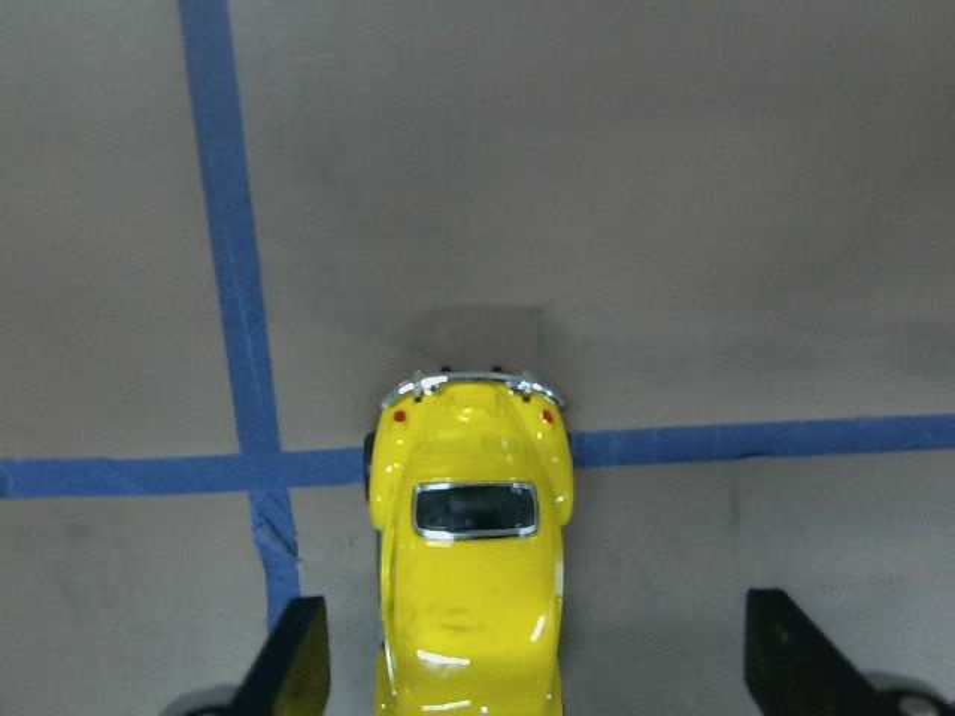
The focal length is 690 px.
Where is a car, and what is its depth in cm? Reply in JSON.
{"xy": [469, 470], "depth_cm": 15.1}
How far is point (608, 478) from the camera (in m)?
0.180
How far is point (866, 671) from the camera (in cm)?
20.2
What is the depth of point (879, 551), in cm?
19.1
